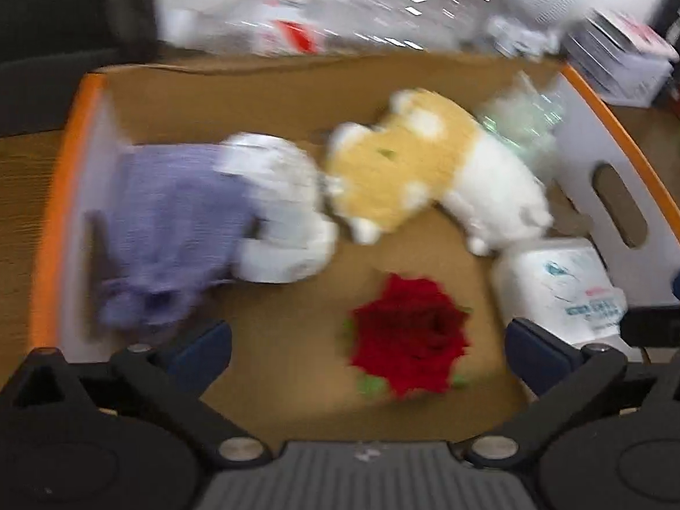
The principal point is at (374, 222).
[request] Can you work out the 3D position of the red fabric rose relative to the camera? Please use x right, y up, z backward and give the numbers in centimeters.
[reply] (1.6, -5.4, -19.6)
